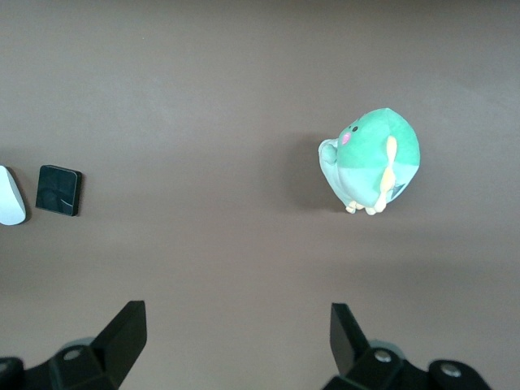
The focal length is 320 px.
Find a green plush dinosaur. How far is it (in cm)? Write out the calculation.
Position in the image: (369, 164)
Edges: (350, 124), (397, 197)
Span in pixels = √((397 - 350)² + (197 - 124)²) = 87 px
Real span ≈ 11.2 cm
Distance = focal length × real span / span in pixels = 320 × 11.2 / 87 = 41.2 cm
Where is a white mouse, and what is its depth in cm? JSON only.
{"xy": [11, 202], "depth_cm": 59.1}
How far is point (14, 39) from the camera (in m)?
0.566
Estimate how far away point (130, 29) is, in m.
0.552
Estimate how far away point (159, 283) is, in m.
0.603
